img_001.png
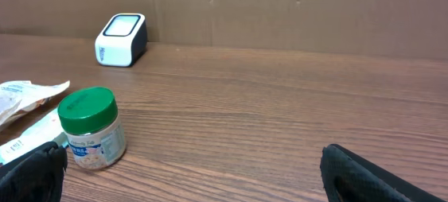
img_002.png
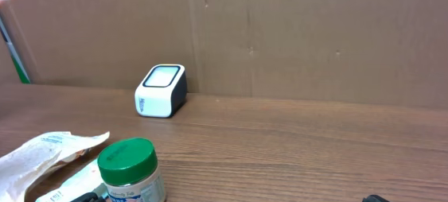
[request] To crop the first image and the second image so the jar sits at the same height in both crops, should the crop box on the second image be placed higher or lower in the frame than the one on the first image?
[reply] lower
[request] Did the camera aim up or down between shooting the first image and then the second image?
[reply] up
